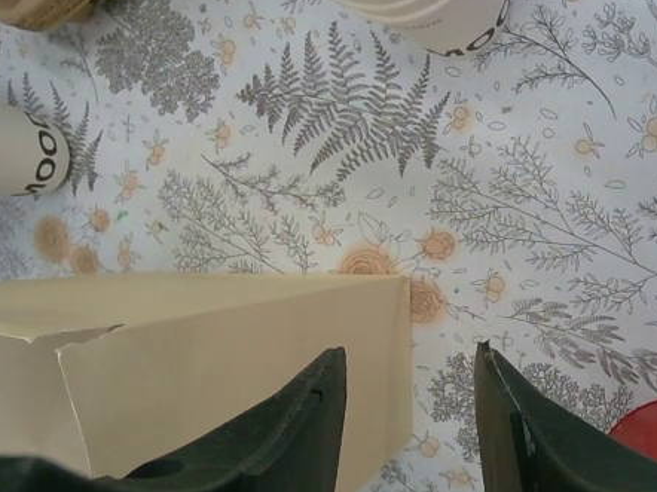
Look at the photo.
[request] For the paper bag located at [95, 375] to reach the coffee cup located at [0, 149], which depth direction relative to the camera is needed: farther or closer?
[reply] farther
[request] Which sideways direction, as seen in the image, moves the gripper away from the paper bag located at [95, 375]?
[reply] right
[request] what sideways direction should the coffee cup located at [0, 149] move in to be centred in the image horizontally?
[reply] right
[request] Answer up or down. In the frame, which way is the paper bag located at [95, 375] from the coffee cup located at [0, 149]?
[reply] down
